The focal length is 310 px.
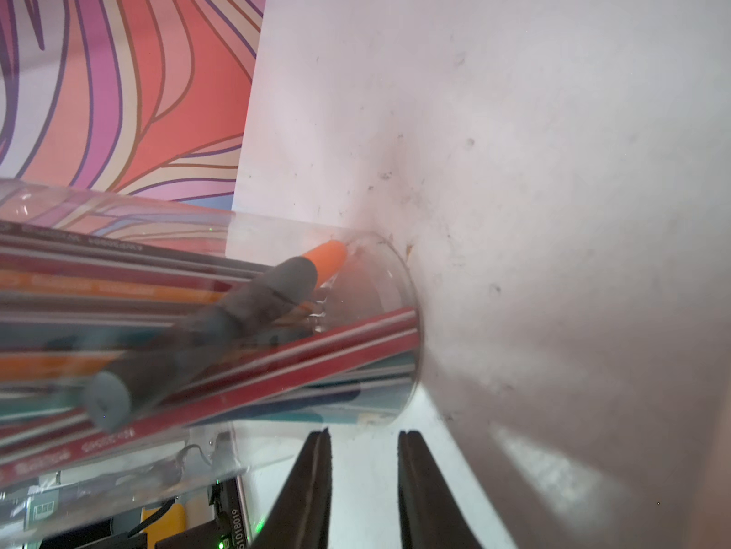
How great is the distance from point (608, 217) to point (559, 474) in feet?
0.195

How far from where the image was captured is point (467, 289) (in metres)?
0.099

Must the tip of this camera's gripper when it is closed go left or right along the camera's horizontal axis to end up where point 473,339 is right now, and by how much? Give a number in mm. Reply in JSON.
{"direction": "right", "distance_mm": 32}

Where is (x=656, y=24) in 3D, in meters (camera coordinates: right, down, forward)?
(0.059, -0.047, 0.061)

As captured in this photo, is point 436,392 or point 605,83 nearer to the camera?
point 605,83

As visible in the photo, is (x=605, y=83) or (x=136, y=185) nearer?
(x=605, y=83)

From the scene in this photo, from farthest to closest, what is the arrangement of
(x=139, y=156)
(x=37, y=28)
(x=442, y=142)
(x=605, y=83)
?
(x=139, y=156) → (x=37, y=28) → (x=442, y=142) → (x=605, y=83)

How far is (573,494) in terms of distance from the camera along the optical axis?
7.3cm

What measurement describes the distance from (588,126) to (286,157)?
0.208 metres

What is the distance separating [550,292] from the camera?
0.254 feet

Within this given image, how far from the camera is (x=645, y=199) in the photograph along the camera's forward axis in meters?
0.061

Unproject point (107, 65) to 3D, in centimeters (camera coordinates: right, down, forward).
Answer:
(-26.2, -19.8, 31.5)

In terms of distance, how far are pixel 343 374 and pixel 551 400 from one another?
0.058 metres

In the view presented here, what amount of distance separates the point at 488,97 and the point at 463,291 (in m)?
0.057

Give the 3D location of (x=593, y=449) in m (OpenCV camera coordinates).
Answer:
(0.053, 0.038, 0.070)

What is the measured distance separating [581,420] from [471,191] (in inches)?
2.56

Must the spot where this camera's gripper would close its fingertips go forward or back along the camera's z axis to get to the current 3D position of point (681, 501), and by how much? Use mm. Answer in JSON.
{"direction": "back", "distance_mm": 37}

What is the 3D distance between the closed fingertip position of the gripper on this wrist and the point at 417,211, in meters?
0.079

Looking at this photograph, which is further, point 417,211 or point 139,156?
point 139,156

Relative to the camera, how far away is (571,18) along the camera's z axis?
74mm

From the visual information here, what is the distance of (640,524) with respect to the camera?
0.207 ft

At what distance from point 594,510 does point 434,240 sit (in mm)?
80

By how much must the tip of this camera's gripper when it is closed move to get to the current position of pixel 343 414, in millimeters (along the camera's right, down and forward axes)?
(-9, -7, 8)

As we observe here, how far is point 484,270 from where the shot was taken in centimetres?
9.4

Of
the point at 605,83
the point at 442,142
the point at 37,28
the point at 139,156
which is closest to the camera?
the point at 605,83

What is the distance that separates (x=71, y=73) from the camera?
1.010 ft

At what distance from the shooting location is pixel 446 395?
106 mm
